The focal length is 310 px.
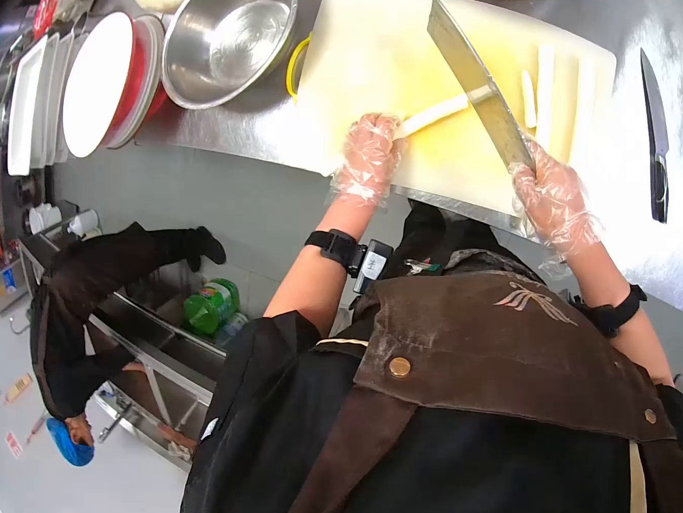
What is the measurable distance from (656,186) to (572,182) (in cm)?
30.9

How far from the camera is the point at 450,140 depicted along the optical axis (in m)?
0.406

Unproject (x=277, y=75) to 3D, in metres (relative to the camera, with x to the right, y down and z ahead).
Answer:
(-0.119, -0.298, 0.450)

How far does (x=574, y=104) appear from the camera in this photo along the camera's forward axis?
1.047 ft

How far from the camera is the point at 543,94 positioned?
1.089 ft

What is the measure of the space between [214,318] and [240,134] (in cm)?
119.6

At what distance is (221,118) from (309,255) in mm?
355

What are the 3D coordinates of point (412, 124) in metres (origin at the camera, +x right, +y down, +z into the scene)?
(0.093, -0.189, 0.410)

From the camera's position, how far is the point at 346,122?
1.470 ft

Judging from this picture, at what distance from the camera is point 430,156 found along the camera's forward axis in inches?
16.96

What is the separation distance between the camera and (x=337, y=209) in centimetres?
39.3

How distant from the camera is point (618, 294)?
212 mm

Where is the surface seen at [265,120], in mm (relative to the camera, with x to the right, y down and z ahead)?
(-138, -233, 494)

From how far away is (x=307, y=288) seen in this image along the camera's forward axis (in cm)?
33.8

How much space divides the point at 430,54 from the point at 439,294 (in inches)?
14.19

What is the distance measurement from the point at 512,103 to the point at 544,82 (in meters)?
0.063

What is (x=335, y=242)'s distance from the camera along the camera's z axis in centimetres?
37.0

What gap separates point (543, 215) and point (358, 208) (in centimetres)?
22.0
